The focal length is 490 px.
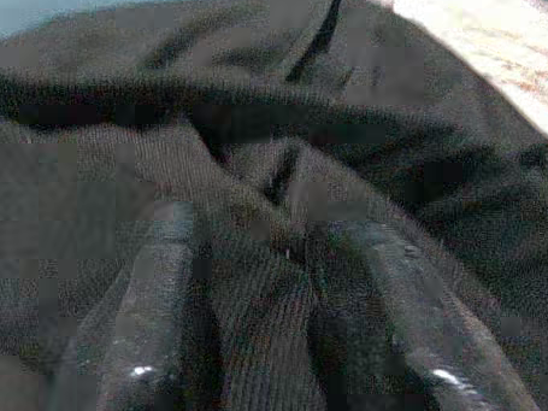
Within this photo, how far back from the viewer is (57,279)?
0.336ft

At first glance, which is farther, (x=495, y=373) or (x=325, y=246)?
(x=325, y=246)

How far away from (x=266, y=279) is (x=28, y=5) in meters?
0.175

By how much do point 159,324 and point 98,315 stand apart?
1.0 cm

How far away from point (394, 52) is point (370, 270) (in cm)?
18.2

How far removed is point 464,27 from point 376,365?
1350 millimetres

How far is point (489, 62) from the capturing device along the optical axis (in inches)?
47.34

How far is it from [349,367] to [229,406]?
0.027 meters

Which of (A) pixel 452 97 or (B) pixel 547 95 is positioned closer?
(A) pixel 452 97

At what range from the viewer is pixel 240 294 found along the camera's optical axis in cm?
9.8

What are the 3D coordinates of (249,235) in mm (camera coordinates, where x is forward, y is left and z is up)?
(110, 6, -7)

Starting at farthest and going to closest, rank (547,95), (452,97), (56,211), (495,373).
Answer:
(547,95) > (452,97) > (56,211) > (495,373)

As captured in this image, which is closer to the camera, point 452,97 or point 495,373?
point 495,373

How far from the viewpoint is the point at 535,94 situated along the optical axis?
1179mm

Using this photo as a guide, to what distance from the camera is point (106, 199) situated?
0.108 meters

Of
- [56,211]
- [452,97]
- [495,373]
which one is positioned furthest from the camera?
[452,97]

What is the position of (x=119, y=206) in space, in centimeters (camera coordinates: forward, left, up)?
(10.8, 3.5, 0.0)

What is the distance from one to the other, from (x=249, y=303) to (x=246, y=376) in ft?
0.046

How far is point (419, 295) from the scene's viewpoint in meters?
0.065

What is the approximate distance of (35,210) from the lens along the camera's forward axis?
10.5 cm

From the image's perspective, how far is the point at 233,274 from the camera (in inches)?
3.96

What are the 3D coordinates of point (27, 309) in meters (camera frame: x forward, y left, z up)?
(0.101, 0.053, -0.022)

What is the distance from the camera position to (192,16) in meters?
0.207
